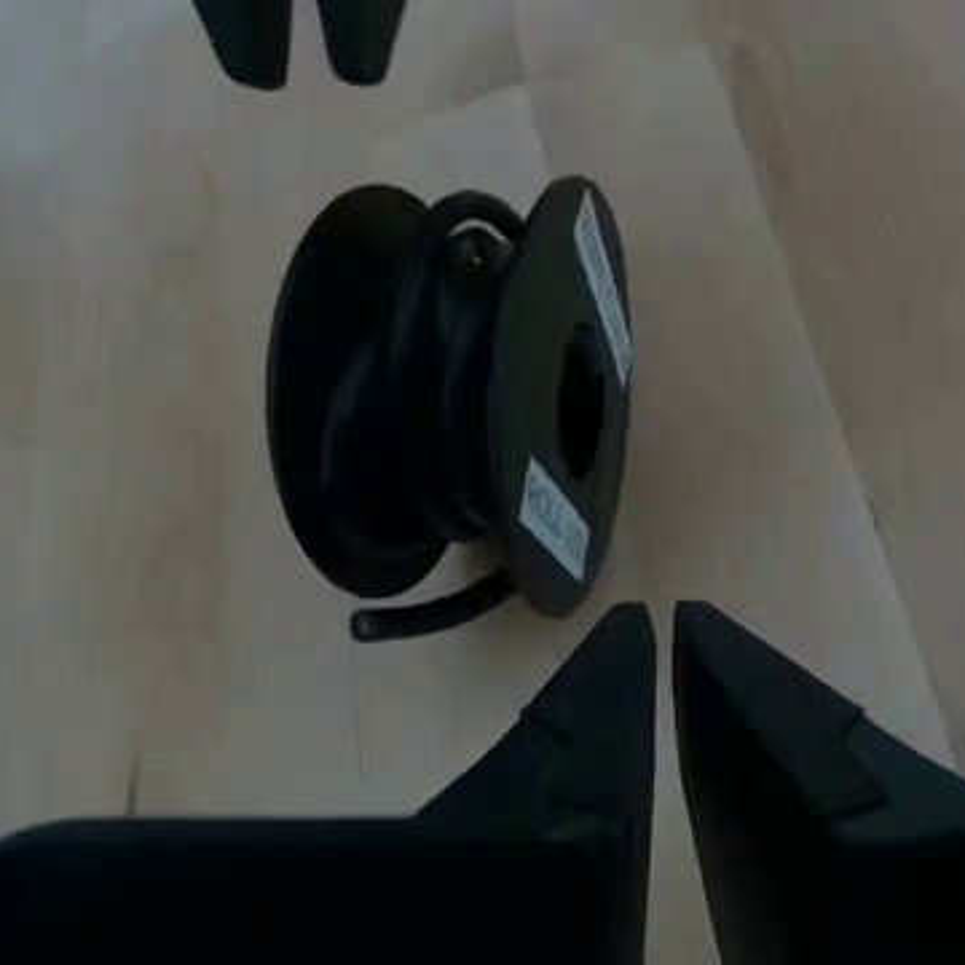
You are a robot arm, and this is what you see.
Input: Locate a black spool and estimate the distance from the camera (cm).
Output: column 454, row 403, 11.3 cm
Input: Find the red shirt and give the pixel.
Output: not found
